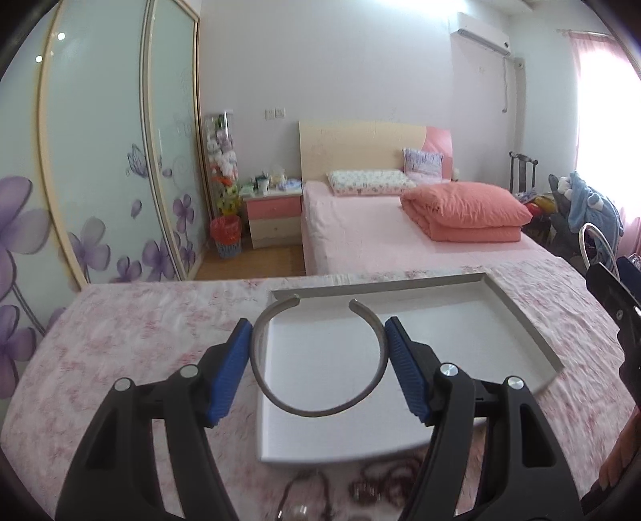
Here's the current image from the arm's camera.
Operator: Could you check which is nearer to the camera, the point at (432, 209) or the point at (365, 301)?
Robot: The point at (365, 301).
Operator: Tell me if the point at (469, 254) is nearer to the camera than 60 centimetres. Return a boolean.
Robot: False
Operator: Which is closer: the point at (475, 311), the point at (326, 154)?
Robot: The point at (475, 311).
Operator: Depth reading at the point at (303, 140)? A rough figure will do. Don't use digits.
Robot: One hundred ninety centimetres.
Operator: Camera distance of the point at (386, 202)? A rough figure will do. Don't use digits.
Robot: One hundred sixty-one centimetres.
